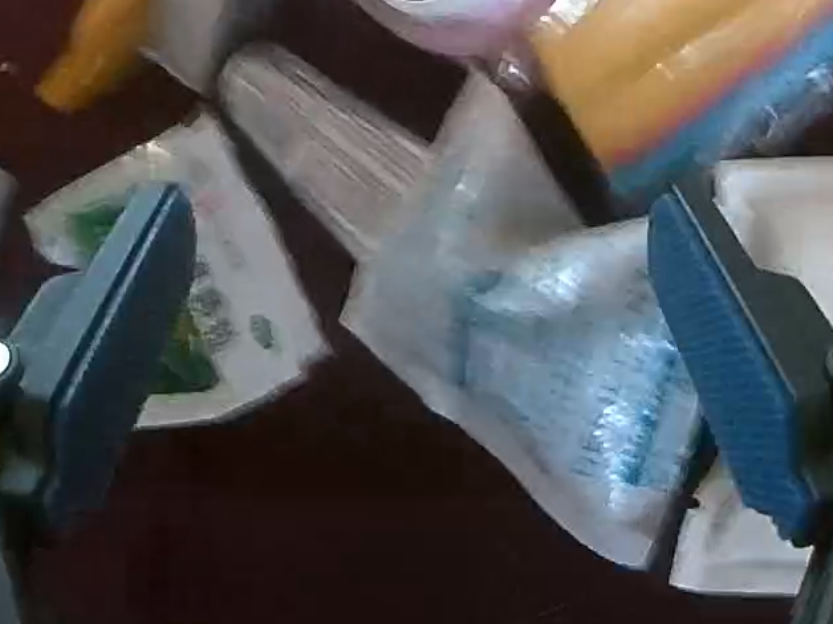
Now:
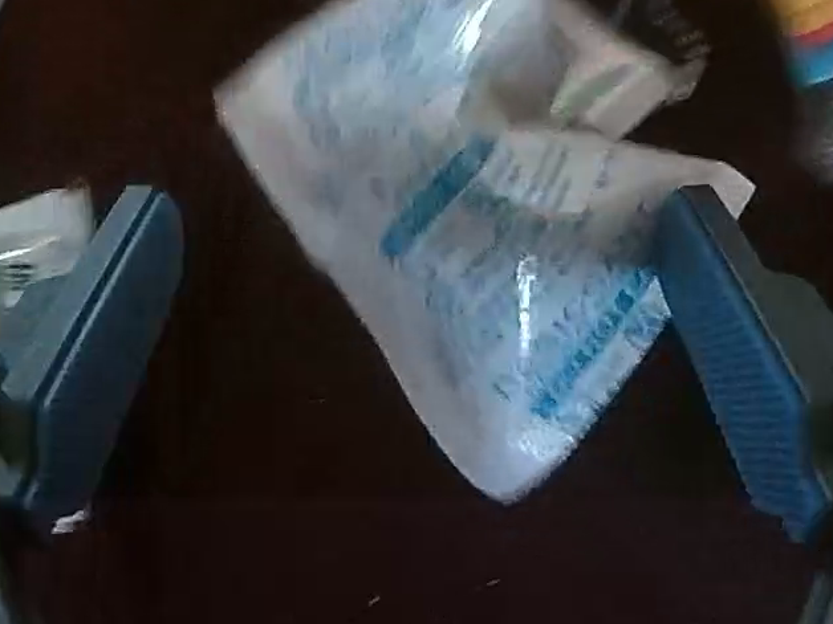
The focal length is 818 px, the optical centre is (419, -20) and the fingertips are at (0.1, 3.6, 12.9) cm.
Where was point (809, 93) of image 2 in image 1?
[628, 205]
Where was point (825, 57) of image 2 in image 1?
[633, 173]
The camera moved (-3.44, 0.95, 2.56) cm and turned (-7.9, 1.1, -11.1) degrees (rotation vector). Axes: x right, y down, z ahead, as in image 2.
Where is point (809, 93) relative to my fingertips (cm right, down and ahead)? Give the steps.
In image 1: (628, 205)
Lens distortion: too large to triangulate
Depth ≈ 11.8 cm
Right of the camera ≈ 6.2 cm
Down from the camera ≈ 1.8 cm
From the fingertips = (right, down, depth) - fingertips = (6.2, 1.8, 11.8) - (0.1, 3.6, 12.9) = (6.1, -1.8, -1.1) cm
Between the fingers? no
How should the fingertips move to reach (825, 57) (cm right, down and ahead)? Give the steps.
In image 1: (633, 173)
Lens distortion: too large to triangulate
Depth ≈ 11.6 cm
Right of the camera ≈ 6.3 cm
Down from the camera ≈ 1.2 cm
From the fingertips = (right, down, depth) - fingertips = (6.3, 1.2, 11.6) - (0.1, 3.6, 12.9) = (6.2, -2.4, -1.3) cm
Between the fingers? no
